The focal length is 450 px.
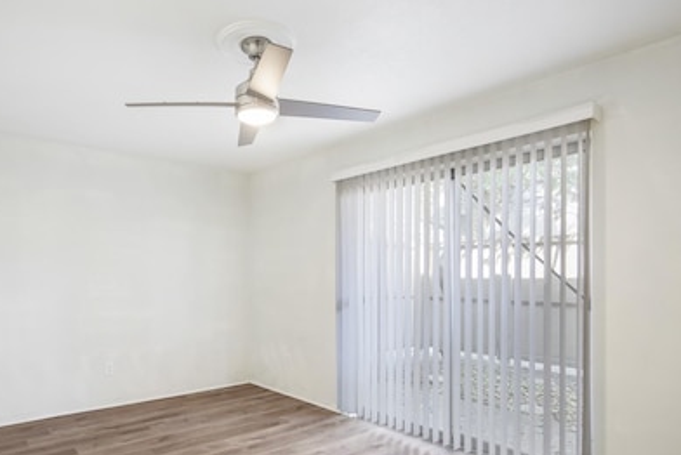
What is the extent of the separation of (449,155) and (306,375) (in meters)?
2.40

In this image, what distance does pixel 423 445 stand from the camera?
325cm

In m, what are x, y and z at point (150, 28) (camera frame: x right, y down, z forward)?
(-0.93, -0.94, 2.15)

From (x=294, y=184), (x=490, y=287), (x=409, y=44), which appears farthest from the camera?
(x=294, y=184)

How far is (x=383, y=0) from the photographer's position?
2138 millimetres

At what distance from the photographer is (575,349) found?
2777mm

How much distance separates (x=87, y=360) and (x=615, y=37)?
4354 mm

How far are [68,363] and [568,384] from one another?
3.83m

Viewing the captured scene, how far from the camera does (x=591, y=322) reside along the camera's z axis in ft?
8.95

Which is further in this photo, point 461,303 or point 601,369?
point 461,303

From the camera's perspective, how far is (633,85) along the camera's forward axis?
2.76 m

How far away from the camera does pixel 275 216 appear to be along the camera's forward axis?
484cm

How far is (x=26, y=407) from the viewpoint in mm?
3274

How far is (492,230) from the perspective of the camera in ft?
10.3

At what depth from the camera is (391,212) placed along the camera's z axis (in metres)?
3.75

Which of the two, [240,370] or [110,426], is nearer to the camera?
[110,426]

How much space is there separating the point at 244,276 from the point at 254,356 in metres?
0.93

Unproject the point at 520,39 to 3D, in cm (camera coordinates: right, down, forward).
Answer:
(86, -92, 257)

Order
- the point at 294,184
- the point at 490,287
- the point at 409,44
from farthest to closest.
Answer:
the point at 294,184
the point at 490,287
the point at 409,44

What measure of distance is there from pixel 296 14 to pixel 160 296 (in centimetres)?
315

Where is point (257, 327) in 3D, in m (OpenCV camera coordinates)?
(-0.96, 1.14, 4.92)

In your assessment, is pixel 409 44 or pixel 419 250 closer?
pixel 409 44

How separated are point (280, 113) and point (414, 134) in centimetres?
145
